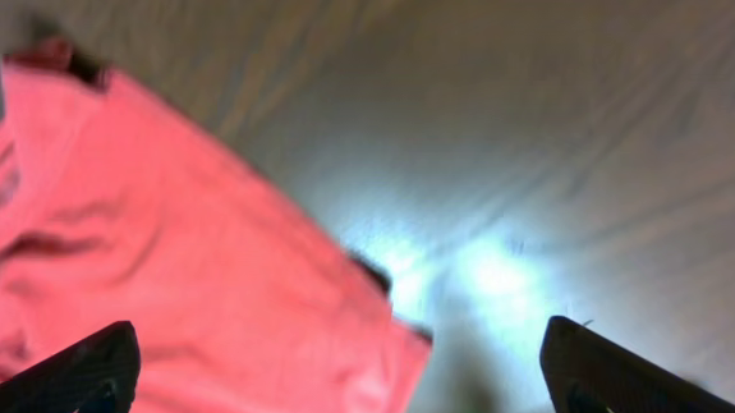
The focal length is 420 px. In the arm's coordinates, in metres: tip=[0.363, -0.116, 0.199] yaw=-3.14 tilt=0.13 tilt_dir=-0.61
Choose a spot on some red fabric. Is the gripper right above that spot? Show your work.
Red fabric: pixel (108, 223)
Going straight down, the gripper lands at: (370, 146)
Gap right in the image ≈ -0.214 m
Gap up in the image ≈ -0.072 m
Image right, in the arm's axes = (cos(yaw), sin(yaw)) = (cos(-3.14), sin(-3.14)) = (-1.000, -0.002)
Image up, in the arm's axes = (-sin(yaw), cos(yaw)) = (0.002, -1.000)
Move = gap right × image right + gap up × image up = -0.214 × (-1.000, -0.002) + (-0.072) × (0.002, -1.000) = (0.214, 0.072) m
Goal = tip + move = (0.363, -0.116) + (0.214, 0.072) = (0.577, -0.044) m
Length of the move = √(0.214² + 0.072²) = 0.226 m
Lined up (within 0.02 m)? 0.226 ≥ 0.02, so no
